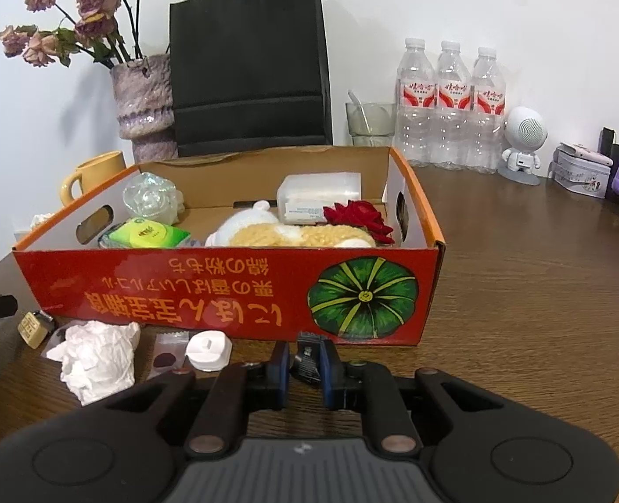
- Which one is closer up, the black paper bag located at (251, 73) or the white round cap located at (209, 350)? Reply in plain English.
- For the black paper bag located at (251, 73) versus the white round cap located at (209, 350), closer to the camera is the white round cap.
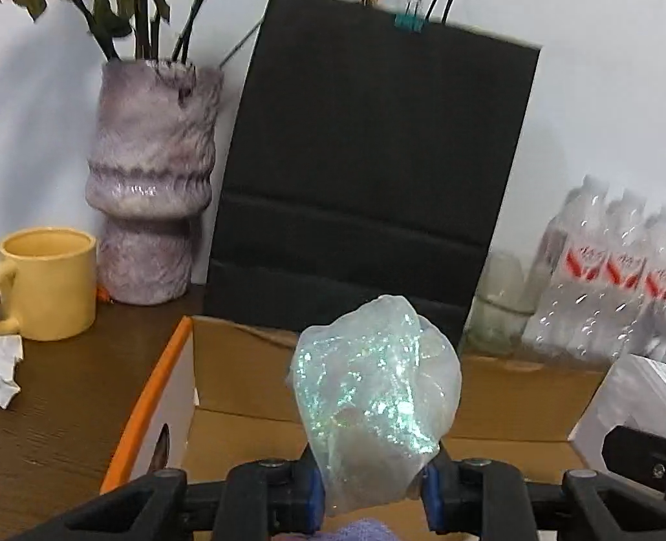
- Which one is closer up, the yellow mug located at (50, 281) or the open cardboard box located at (145, 400)? Reply in plain English.
- For the yellow mug located at (50, 281) versus the open cardboard box located at (145, 400), closer to the camera is the open cardboard box.
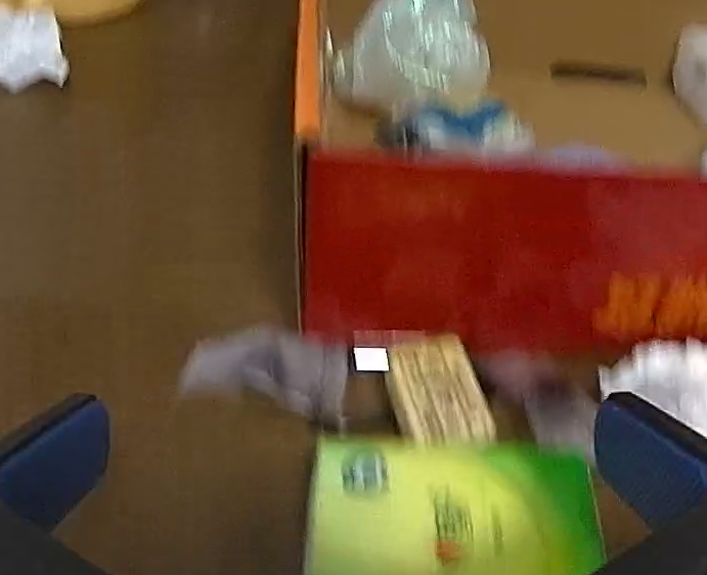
- Which one is closer up, the green packet located at (450, 525) or the iridescent ball located at (425, 29)? Reply in plain English.
- For the green packet located at (450, 525) versus the iridescent ball located at (425, 29), closer to the camera is the green packet.
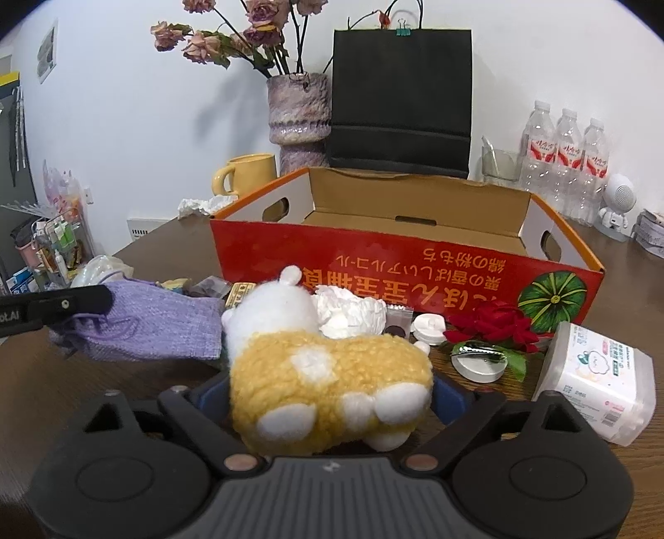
- Which one is closer up, the spot at pixel (425, 180) or the round lid located at (479, 365)? Reply in plain English.
- For the spot at pixel (425, 180) versus the round lid located at (479, 365), closer to the camera is the round lid located at (479, 365).
